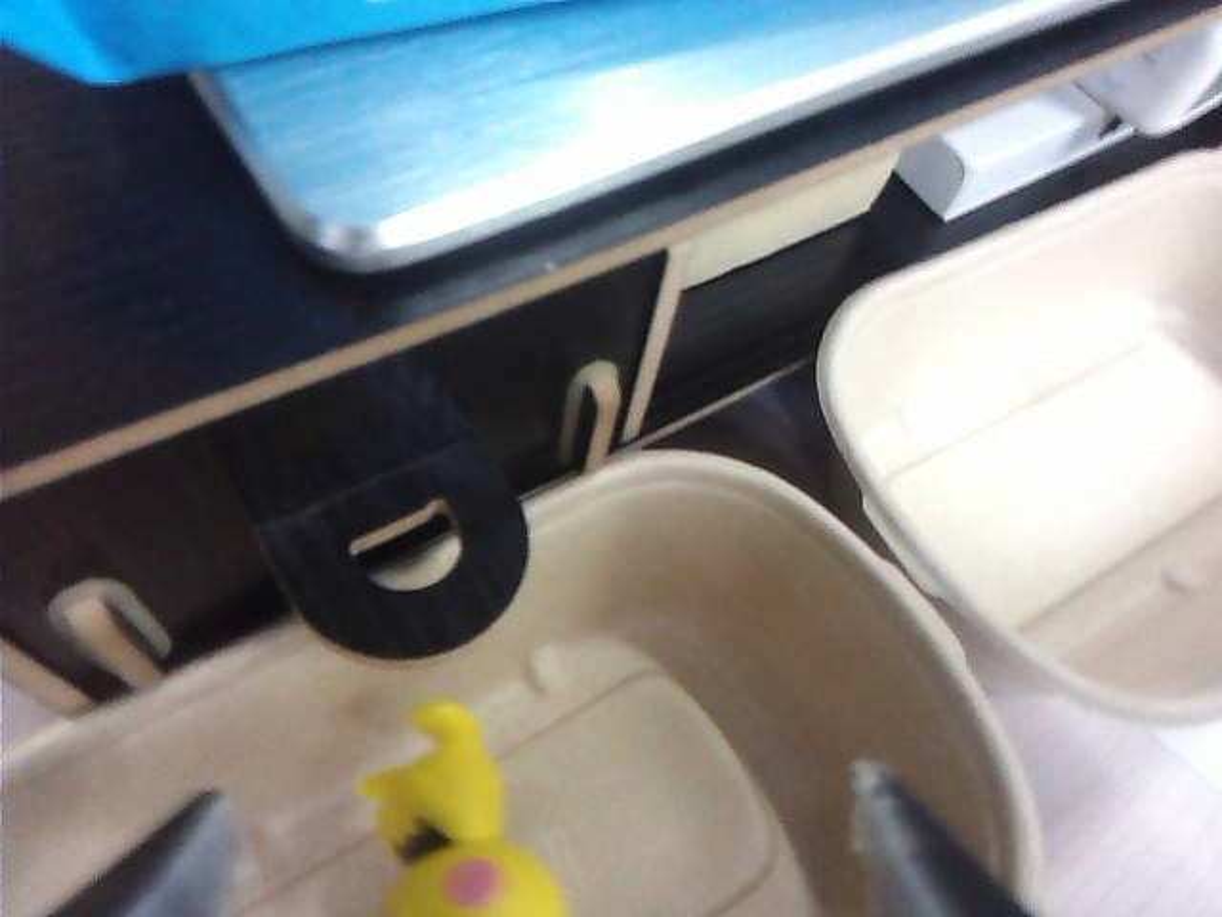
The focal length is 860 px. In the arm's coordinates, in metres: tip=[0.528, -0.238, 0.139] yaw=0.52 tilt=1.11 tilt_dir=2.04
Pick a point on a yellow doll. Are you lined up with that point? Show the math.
Yellow doll: pixel (457, 841)
Going straight down, the gripper lands at: (529, 892)
Error right in the image ≈ -0.013 m
Error up in the image ≈ 0.007 m
Image right, in the arm's axes = (cos(yaw), sin(yaw)) = (cos(0.52), sin(0.52)) = (0.868, 0.497)
Image up, in the arm's axes = (-sin(yaw), cos(yaw)) = (-0.497, 0.868)
Move = error right × image right + error up × image up = -0.013 × (0.868, 0.497) + 0.007 × (-0.497, 0.868) = (-0.015, 0.000) m
Goal = tip + move = (0.528, -0.238) + (-0.015, 0.000) = (0.513, -0.238) m
Distance to move = √((-0.015)² + 0.000²) = 0.015 m
Lined up (within 0.02 m)? 0.015 < 0.02, so yes
